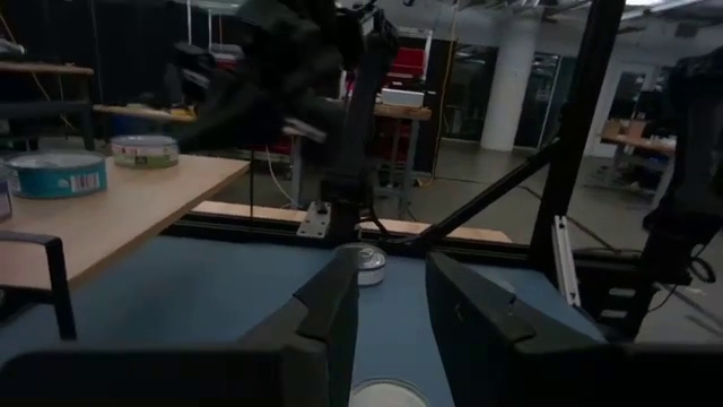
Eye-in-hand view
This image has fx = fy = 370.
Measured against the claw, the barcode located at [84, 182] lies left.
In the gripper's forward direction, the gap from the tips to the teal tin located at [51, 174] measures 0.250 meters.
The forward distance from the fingertips along the tool axis to the barcode located at [84, 182] is 0.269 meters.
